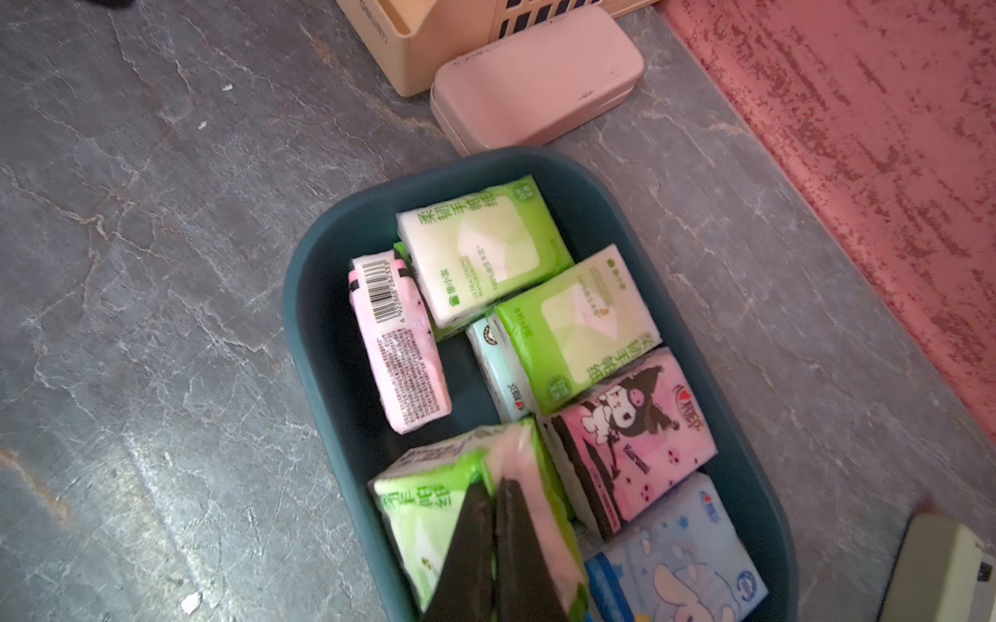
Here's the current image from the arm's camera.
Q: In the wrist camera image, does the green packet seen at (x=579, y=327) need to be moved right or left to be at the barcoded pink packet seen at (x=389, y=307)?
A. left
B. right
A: A
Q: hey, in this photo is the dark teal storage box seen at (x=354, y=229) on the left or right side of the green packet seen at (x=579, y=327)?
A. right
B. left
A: B
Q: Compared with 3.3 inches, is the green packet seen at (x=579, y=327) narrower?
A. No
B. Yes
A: B
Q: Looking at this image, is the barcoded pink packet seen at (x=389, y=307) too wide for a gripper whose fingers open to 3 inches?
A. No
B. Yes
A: A
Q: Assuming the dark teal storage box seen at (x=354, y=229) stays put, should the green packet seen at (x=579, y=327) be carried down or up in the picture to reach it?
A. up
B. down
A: A
